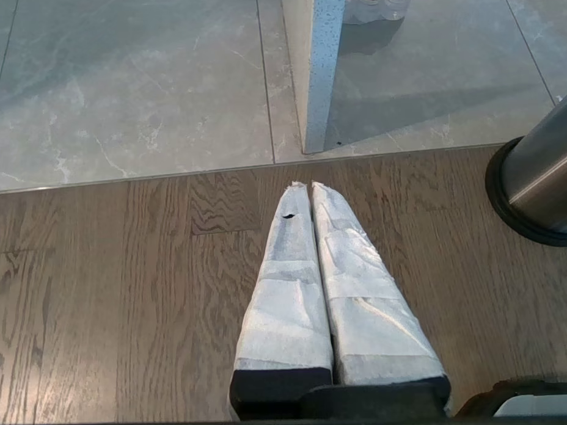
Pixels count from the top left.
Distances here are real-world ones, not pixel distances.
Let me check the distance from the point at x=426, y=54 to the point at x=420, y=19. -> approx. 4.4 in
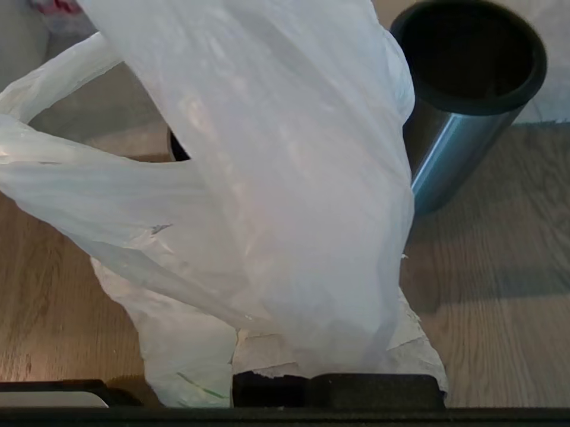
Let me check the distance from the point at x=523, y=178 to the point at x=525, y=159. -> approx. 1.8 in
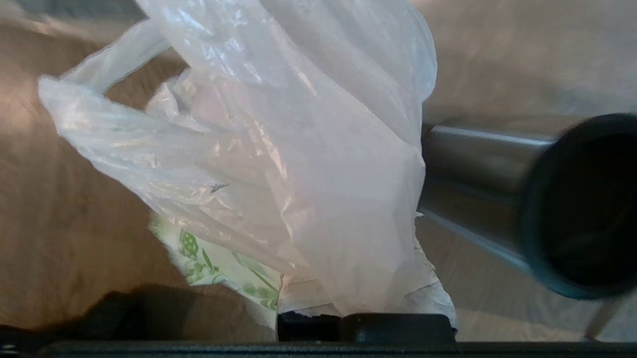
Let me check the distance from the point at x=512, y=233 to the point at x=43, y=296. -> approx. 32.1 in
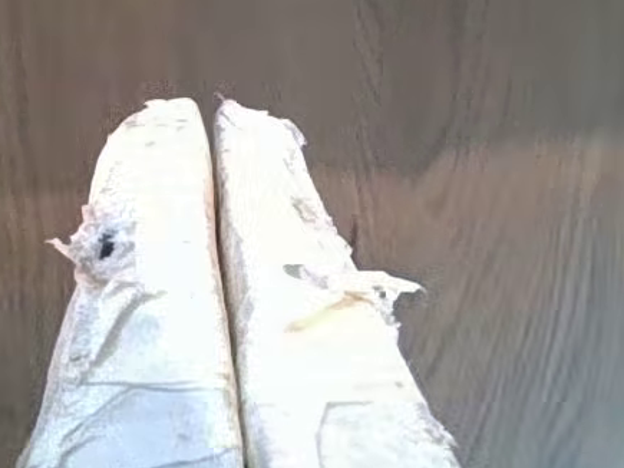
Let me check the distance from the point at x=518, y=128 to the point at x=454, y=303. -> approx. 5.3 in
